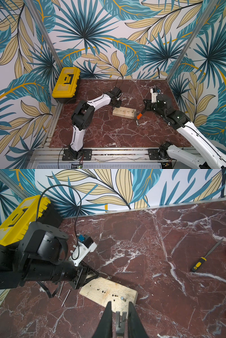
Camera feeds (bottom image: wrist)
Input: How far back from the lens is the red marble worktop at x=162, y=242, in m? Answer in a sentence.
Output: In camera coordinates, the red marble worktop at x=162, y=242 has a depth of 0.392 metres.
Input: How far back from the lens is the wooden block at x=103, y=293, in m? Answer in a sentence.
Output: In camera coordinates, the wooden block at x=103, y=293 has a depth of 0.337 metres.
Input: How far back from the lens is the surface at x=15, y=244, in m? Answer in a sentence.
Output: In camera coordinates, the surface at x=15, y=244 has a depth of 0.233 metres.
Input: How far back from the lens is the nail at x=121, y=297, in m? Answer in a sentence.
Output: In camera coordinates, the nail at x=121, y=297 has a depth of 0.309 metres.
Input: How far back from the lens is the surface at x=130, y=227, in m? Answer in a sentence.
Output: In camera coordinates, the surface at x=130, y=227 has a depth of 0.485 metres.
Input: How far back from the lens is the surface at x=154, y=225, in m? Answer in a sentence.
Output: In camera coordinates, the surface at x=154, y=225 has a depth of 0.440 metres.
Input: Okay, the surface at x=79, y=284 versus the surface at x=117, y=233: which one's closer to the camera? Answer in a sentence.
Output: Of the surface at x=79, y=284 and the surface at x=117, y=233, the shallower in depth is the surface at x=79, y=284.
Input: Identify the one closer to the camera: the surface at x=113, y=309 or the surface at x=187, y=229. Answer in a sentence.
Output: Weighing the surface at x=113, y=309 against the surface at x=187, y=229 for camera distance, the nearer is the surface at x=113, y=309.
